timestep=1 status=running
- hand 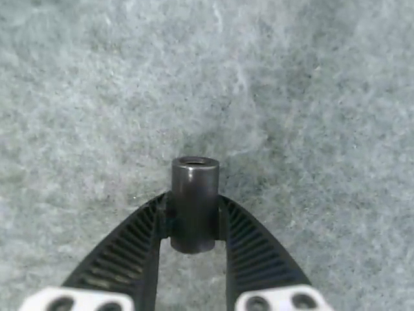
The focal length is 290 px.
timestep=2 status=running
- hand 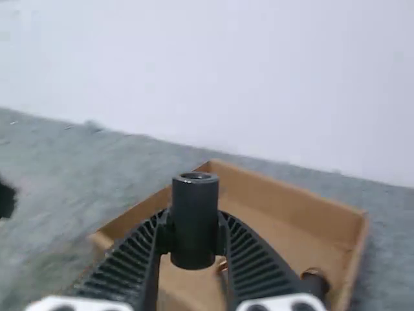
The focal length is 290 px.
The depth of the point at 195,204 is 0.113 m.
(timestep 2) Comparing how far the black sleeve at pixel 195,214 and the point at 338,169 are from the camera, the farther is the point at 338,169.
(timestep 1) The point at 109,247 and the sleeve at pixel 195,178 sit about 0.039 m from each other.
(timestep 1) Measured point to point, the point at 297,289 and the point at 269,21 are 0.109 m apart.
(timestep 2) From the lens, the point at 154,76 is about 0.479 m away.
